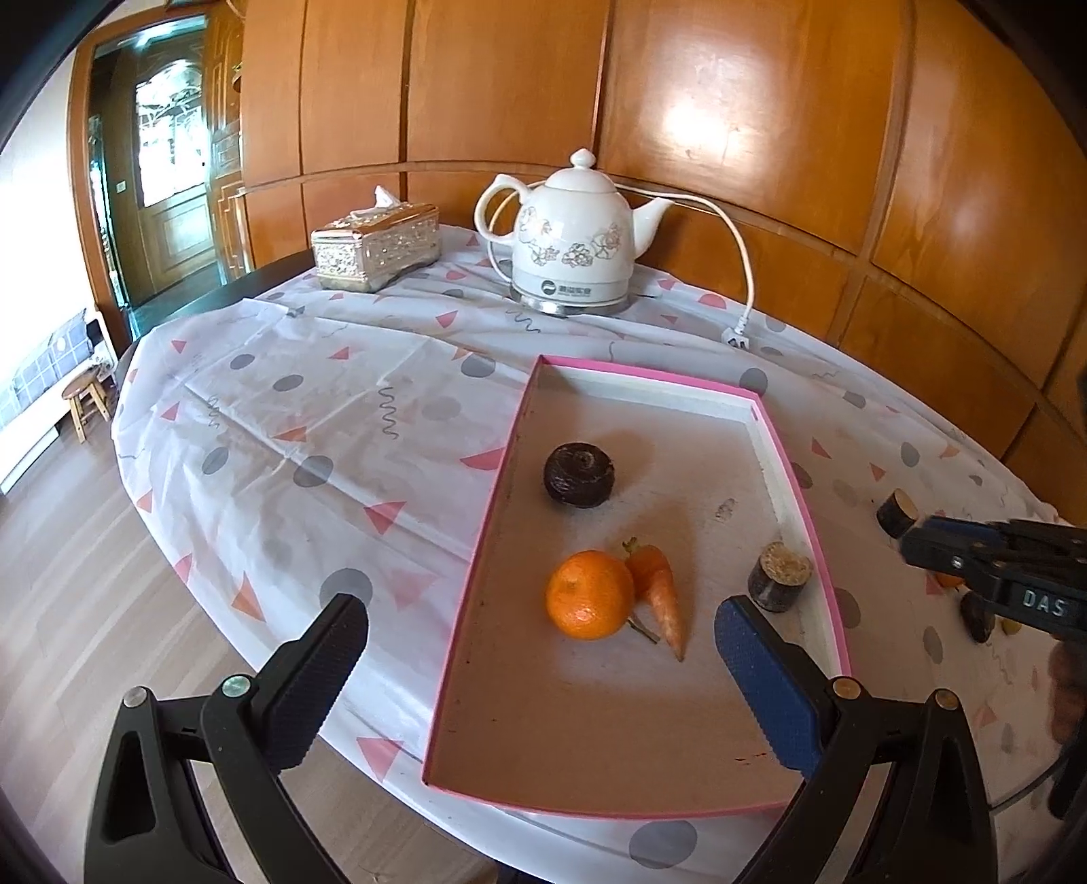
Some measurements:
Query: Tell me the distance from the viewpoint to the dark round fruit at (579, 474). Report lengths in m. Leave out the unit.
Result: 0.239
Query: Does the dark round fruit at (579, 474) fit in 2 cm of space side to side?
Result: No.
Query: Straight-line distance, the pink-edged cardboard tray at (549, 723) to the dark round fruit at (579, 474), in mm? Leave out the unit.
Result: 135
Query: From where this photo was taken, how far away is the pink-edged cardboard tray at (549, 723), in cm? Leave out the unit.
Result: 16.0
